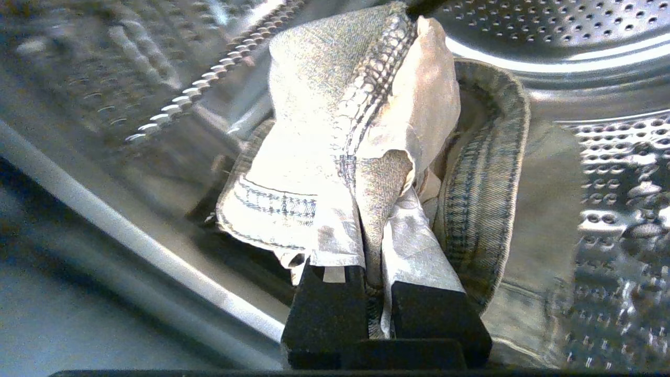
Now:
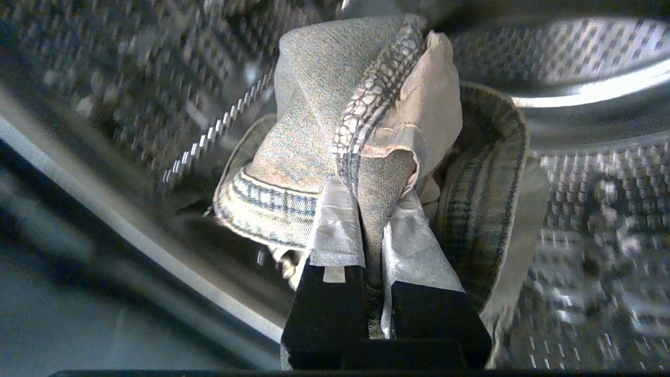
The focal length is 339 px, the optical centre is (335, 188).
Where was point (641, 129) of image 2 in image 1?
out of view
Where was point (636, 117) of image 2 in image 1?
out of view
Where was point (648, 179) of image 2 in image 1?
out of view
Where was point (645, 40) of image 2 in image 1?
out of view
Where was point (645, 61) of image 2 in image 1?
out of view
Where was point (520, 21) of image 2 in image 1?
out of view
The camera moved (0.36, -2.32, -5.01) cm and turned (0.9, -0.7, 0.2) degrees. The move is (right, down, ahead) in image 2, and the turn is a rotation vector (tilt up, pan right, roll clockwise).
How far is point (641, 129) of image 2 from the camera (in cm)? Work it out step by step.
Same point in image 1: out of view, so can't triangulate
Estimated depth ≈ 37.9 cm
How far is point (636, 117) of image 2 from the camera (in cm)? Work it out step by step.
Same point in image 1: out of view, so can't triangulate
Estimated depth ≈ 38.8 cm
